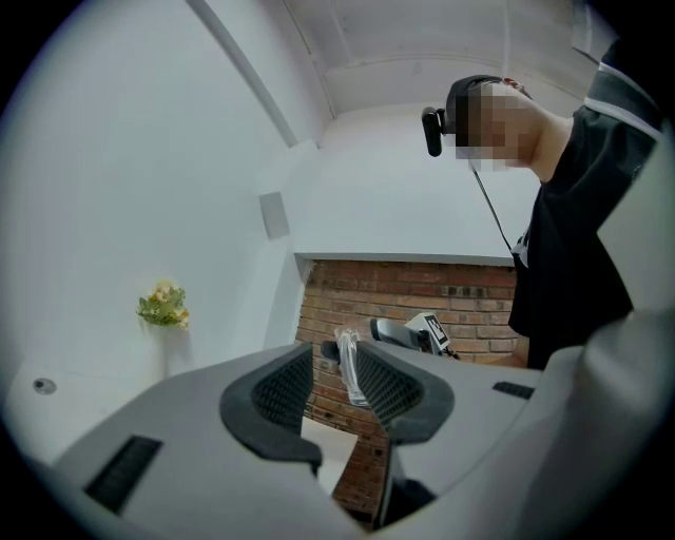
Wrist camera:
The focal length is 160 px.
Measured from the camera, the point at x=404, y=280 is 70.6 centimeters away.
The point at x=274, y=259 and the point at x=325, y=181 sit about 55.9 centimeters from each other.
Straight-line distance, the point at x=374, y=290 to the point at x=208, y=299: 70.2 centimeters.
